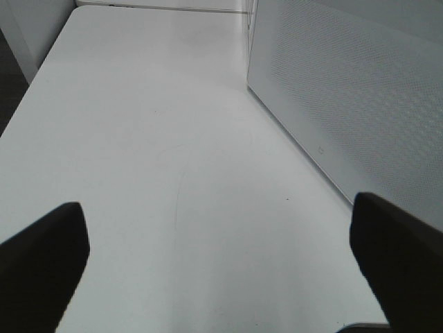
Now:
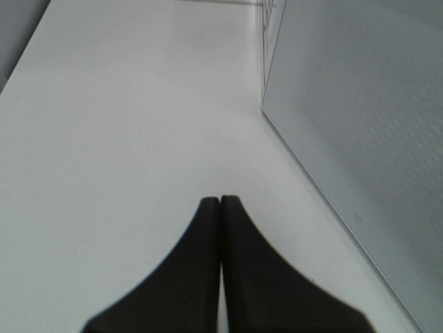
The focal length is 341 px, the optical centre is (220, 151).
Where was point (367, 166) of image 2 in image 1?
[322, 106]
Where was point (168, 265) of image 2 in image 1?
on the gripper
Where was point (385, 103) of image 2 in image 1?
[328, 52]
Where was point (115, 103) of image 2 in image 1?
[128, 84]
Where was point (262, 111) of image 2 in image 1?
[248, 86]
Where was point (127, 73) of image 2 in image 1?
[136, 63]
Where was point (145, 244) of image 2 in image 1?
[155, 180]
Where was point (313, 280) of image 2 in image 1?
[287, 202]
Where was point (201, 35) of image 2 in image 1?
[196, 35]
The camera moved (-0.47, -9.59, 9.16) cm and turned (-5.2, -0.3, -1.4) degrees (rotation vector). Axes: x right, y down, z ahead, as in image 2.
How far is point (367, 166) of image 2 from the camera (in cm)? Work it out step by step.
Same point in image 1: (322, 106)
Lens distortion: small
Without the rotation = (322, 106) rotated by (5.2, 0.3, 1.4) degrees = (327, 77)
Parallax in y = 77 - 166 = -89 px
Pixels from centre = 77 - 151 = -74 px
Depth = (focal length * move down - pixels from centre * move ahead) / parallax = (341 * (-9.59) - (-74) * 9.16) / (-89) = (-3270.19 - (-677.84)) / (-89) = -2592.35 / (-89) = 29.1 cm
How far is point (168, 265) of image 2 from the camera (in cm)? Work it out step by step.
Same point in image 1: it moves with the camera, so can't triangulate
Depth: about 7.8 cm
